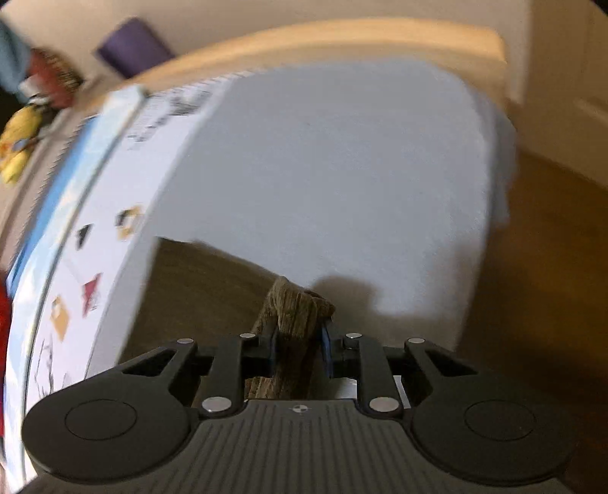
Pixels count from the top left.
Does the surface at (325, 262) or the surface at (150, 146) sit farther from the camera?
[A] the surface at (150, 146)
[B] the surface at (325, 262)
A
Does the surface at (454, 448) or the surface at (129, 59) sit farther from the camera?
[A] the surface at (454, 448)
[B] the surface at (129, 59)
B
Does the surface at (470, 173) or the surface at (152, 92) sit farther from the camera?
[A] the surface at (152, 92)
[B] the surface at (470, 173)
A
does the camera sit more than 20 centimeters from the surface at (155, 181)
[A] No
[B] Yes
B
